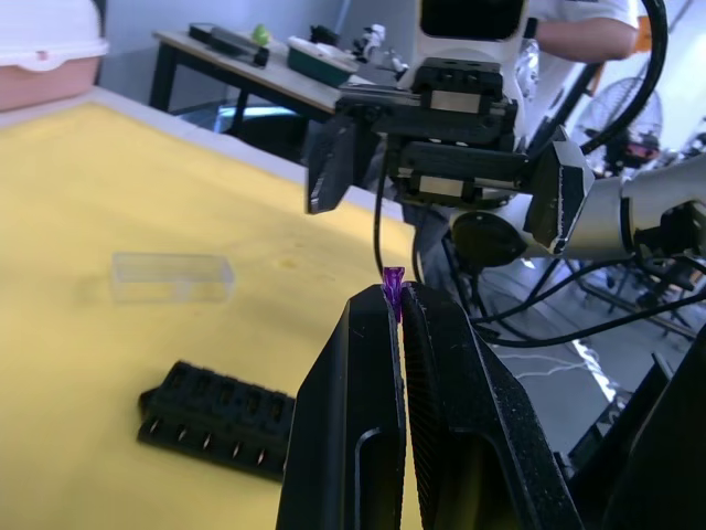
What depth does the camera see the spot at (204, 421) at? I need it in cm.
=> 23.7 cm
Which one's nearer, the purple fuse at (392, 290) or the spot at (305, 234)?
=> the purple fuse at (392, 290)
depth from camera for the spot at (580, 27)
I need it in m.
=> 0.951 m
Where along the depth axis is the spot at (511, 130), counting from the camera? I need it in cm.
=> 18.0 cm
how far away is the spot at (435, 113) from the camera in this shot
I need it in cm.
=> 18.3 cm
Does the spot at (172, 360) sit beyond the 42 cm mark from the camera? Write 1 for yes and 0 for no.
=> 0
